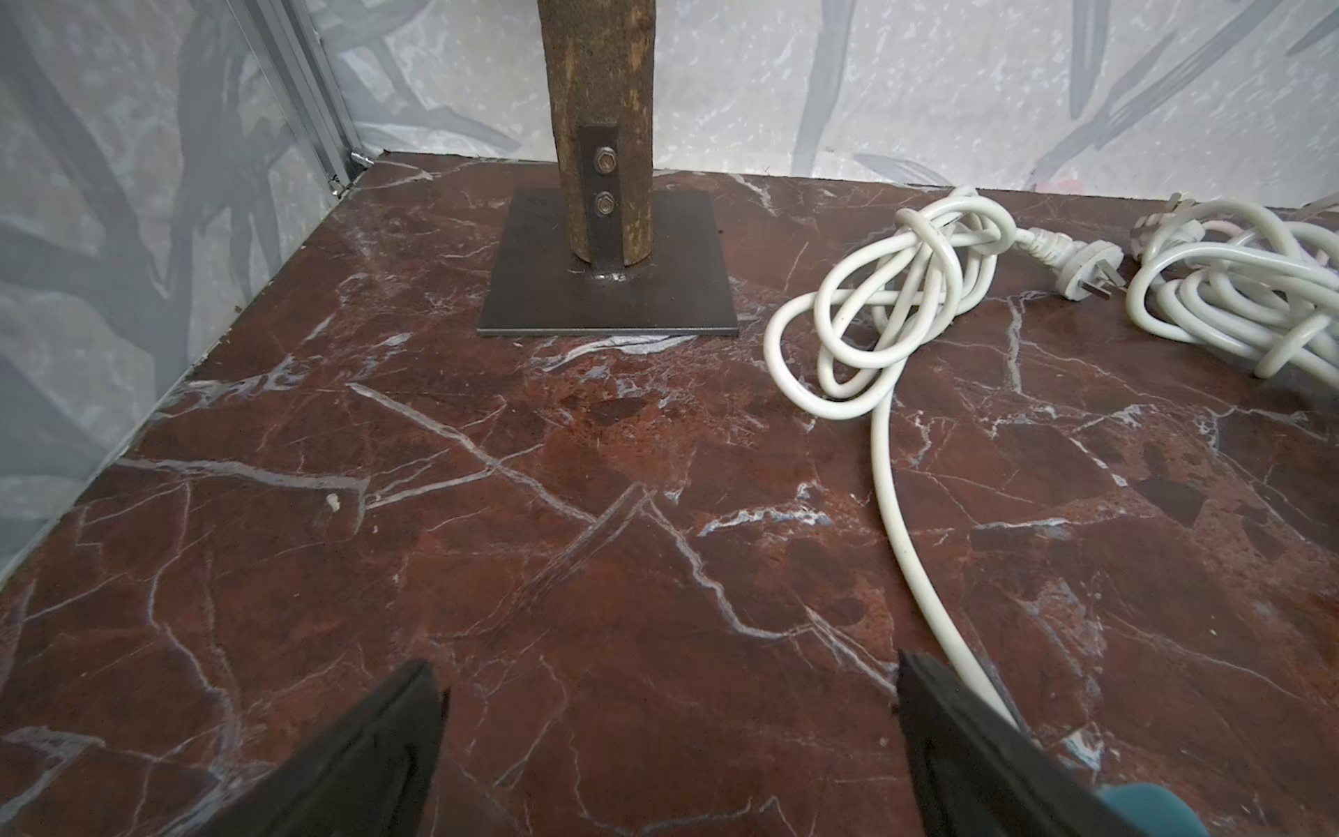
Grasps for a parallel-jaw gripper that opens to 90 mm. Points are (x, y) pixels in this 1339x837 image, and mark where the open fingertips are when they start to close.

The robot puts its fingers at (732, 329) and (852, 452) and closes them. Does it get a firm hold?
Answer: No

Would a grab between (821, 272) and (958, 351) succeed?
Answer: Yes

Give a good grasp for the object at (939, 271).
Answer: [[813, 278], [957, 359]]

